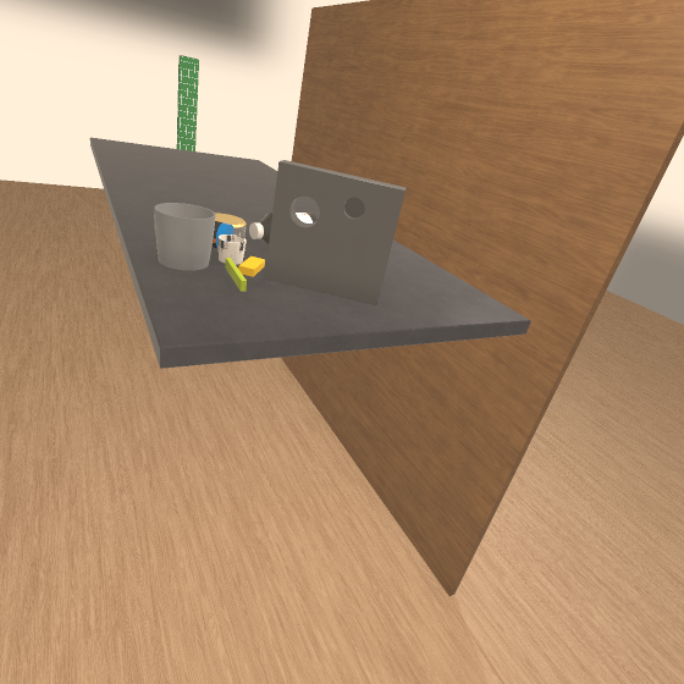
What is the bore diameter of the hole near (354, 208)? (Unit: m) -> 0.032 m
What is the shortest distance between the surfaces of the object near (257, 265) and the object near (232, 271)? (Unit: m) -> 0.007 m
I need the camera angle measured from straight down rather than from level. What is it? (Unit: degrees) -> 63°
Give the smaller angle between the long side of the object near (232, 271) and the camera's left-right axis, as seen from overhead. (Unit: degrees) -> 64°
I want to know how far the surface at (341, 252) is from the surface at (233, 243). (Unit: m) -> 0.189 m
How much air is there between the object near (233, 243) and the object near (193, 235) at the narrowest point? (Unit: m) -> 0.016 m
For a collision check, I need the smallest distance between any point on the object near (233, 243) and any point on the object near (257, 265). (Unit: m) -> 0.012 m
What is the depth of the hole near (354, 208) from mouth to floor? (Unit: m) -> 0.011 m
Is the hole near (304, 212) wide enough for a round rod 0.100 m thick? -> no
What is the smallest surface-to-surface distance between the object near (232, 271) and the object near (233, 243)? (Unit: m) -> 0.015 m
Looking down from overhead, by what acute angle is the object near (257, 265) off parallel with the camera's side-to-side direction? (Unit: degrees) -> 81°
